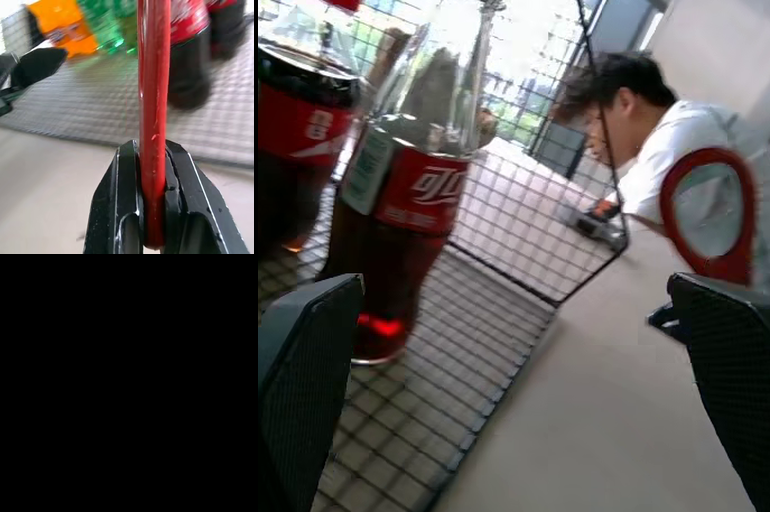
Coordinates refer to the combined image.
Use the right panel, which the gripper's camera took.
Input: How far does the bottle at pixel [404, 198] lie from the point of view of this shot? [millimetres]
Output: 181 millimetres.
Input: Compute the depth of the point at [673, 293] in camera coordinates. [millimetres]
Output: 103 millimetres.
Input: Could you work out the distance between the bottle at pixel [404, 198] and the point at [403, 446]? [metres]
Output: 0.103 metres.
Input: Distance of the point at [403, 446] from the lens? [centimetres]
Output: 18.0 centimetres.
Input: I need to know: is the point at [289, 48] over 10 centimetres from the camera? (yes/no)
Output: Yes.
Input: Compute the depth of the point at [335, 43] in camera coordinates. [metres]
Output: 0.211 metres.
